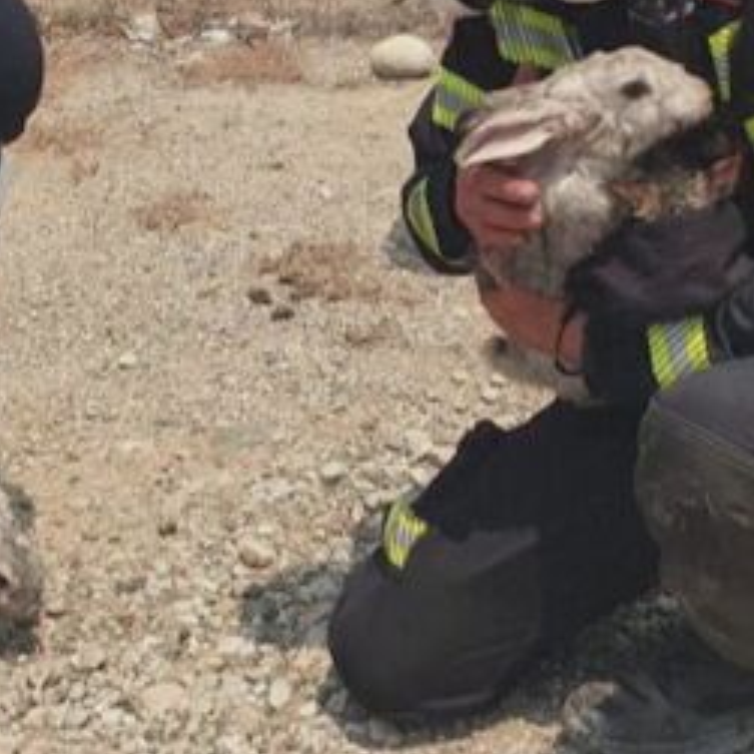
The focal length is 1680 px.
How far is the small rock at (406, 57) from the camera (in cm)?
687.1
